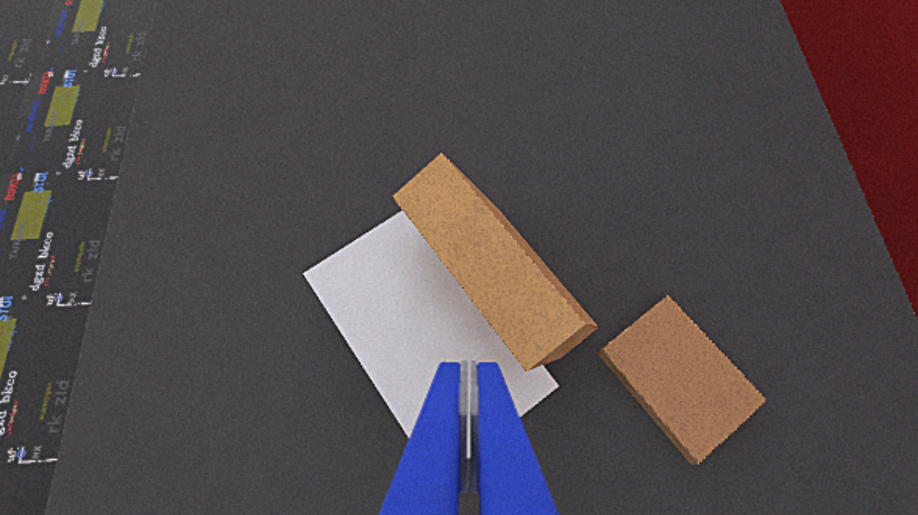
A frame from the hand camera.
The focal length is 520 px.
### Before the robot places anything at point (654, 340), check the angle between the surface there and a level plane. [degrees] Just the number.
0

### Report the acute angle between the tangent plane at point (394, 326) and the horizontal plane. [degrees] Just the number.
0

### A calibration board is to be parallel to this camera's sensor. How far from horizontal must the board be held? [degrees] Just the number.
21

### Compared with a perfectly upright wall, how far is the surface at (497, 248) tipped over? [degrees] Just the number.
69

